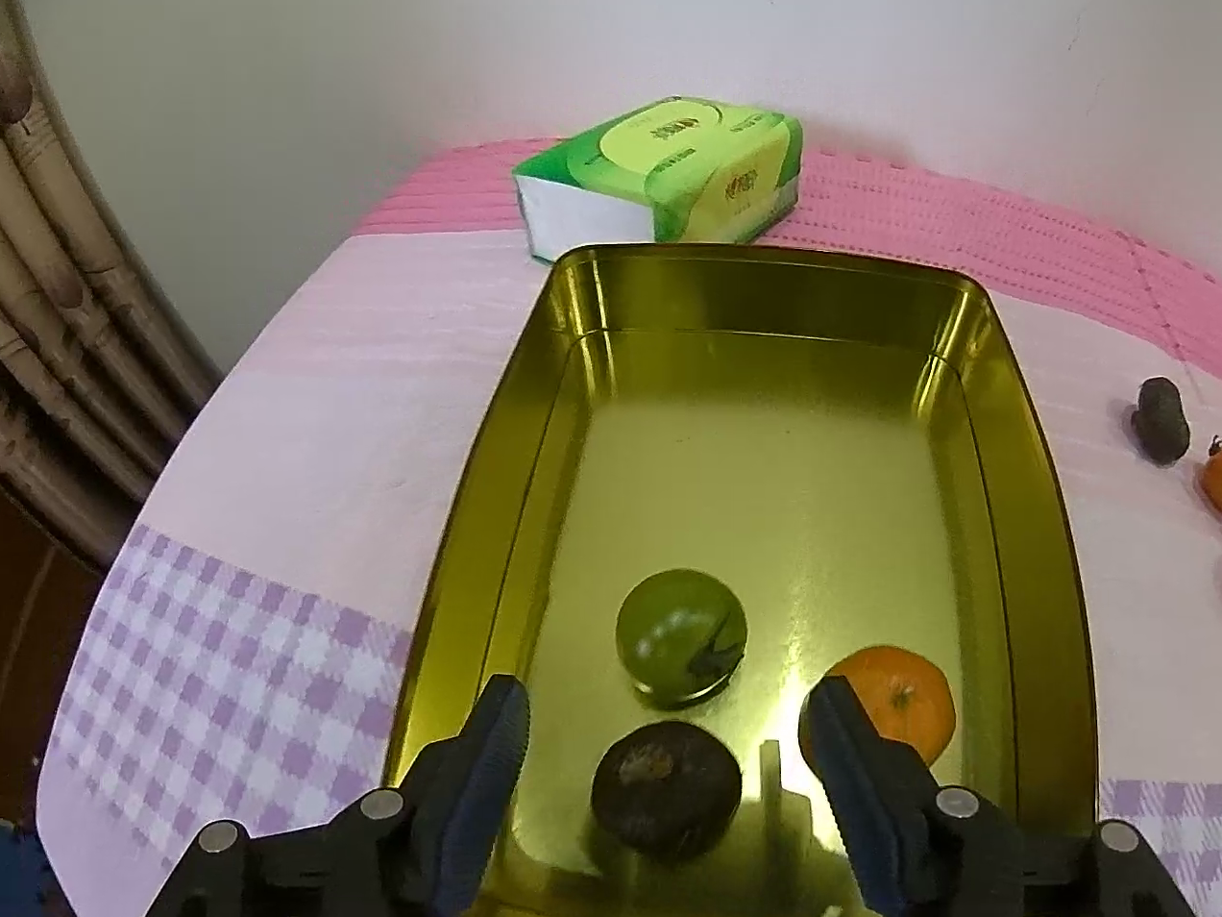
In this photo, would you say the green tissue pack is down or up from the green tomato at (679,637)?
Up.
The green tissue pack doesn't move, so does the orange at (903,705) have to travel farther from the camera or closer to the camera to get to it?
Farther.
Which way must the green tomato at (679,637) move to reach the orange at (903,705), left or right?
Right.
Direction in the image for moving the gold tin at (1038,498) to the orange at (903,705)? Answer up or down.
Down.
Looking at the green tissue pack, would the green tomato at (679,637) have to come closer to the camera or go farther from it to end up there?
Farther.
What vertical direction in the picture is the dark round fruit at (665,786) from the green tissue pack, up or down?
Down.
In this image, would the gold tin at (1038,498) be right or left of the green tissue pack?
Right.
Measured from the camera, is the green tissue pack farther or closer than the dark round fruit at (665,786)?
Farther.
